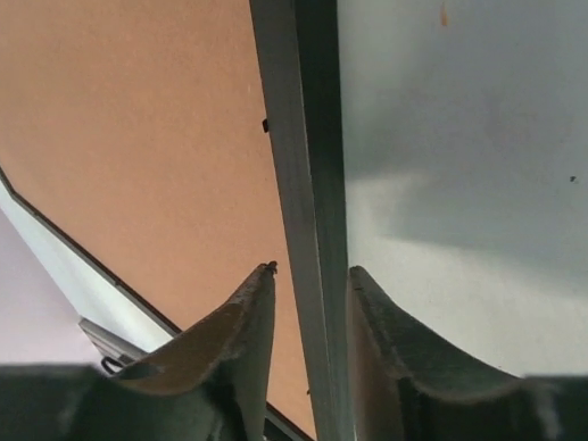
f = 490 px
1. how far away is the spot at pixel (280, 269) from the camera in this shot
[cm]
21.0 centimetres.
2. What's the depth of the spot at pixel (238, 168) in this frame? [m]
0.187 metres.
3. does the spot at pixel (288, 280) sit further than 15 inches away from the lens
No.
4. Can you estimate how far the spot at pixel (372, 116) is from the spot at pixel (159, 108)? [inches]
4.2 inches.
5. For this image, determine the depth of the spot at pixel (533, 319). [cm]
13.0 centimetres.
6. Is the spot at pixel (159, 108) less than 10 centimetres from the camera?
No.
